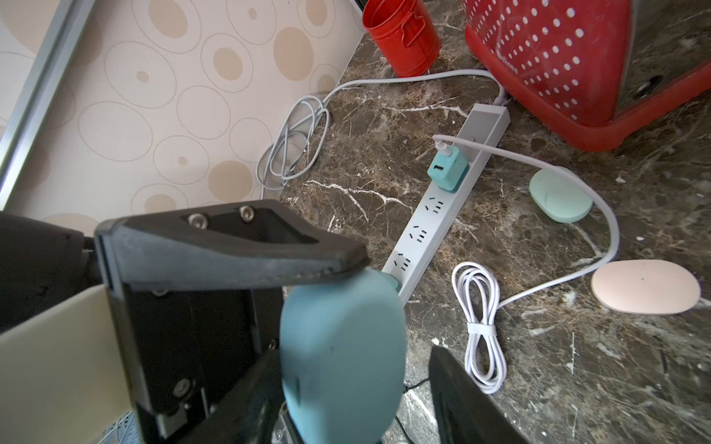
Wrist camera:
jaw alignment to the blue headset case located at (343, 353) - 0.004 meters to the left and 0.021 meters up
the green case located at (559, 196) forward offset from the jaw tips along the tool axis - 0.178 meters
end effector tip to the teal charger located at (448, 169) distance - 0.245 meters
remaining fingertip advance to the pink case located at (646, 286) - 0.098 meters
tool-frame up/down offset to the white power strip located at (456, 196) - 0.029 meters down
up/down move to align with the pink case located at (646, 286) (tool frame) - 0.047 meters down
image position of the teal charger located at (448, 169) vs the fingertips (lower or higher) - higher
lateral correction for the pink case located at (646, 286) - 0.237 meters to the right
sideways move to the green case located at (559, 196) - 0.210 meters to the right
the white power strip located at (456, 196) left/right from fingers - 0.128 meters to the right
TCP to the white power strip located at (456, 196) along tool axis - 0.237 meters
